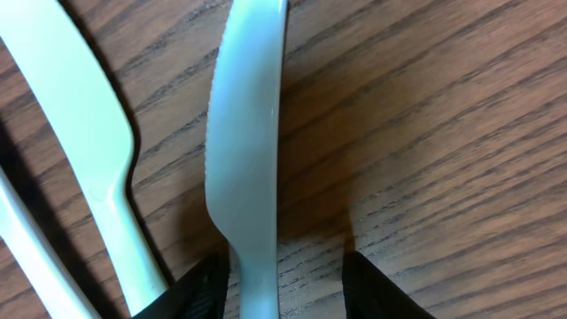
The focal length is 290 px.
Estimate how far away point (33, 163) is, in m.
0.089
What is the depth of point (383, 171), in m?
0.088
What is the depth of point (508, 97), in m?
0.082
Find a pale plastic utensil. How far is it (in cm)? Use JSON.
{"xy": [241, 149], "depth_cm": 8.5}
